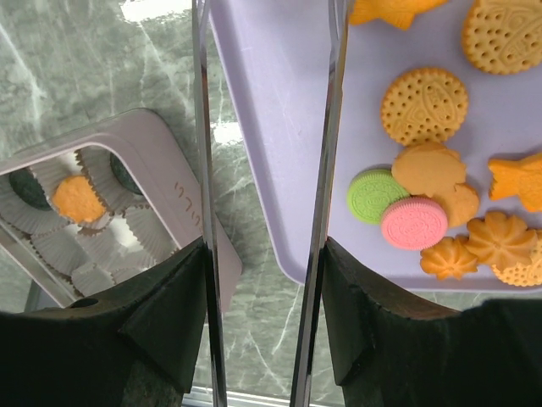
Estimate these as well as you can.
> For the log: distance between the orange cookie at (426,102) and the green disc at (373,191)? Give it in cm.
6.8 centimetres
> In the real world, how wide is the pink cookie at (415,222)? Give it in cm.
4.4 centimetres
> Quick check: width of the orange cookie at (426,102)? Give it in cm.
4.6 centimetres
> Please identify which of the green disc at (373,191) and the orange cookie at (426,102) is nearest the camera.
the orange cookie
